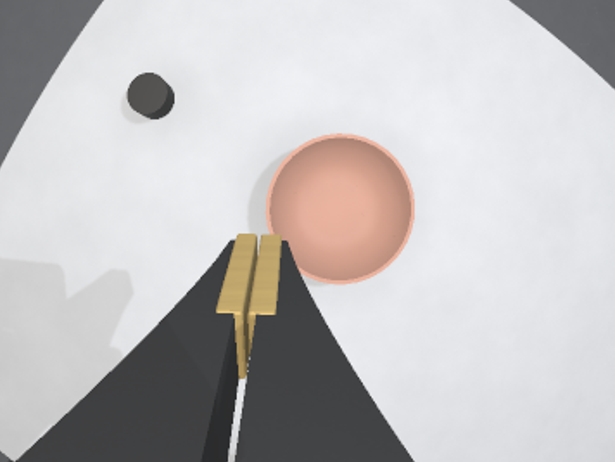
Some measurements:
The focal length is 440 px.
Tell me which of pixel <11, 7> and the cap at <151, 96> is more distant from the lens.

Pixel <11, 7> is the more distant one.

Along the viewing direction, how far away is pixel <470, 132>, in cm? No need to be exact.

Somewhere near 36 centimeters.

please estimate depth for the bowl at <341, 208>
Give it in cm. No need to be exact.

Approximately 35 centimeters.

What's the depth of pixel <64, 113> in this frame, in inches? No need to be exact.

The depth is 13 inches.

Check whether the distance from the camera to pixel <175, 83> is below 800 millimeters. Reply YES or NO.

YES

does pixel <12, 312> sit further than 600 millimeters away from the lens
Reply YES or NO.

NO

